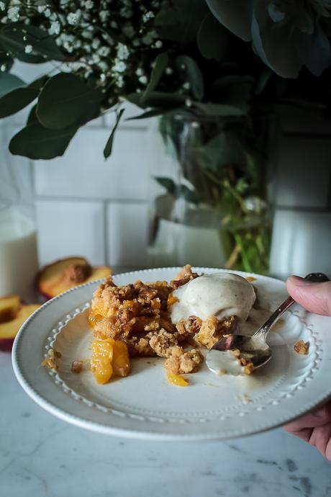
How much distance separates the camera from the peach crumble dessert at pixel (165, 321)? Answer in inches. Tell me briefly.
Estimated at 24.5 inches.
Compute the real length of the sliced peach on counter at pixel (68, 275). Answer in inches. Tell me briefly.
About 2.7 inches.
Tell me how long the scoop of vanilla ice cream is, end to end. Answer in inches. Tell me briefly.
2.4 inches or so.
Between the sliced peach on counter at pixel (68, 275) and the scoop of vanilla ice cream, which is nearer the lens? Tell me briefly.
The scoop of vanilla ice cream is in front.
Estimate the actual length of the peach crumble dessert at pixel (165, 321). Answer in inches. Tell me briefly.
About 4.8 inches.
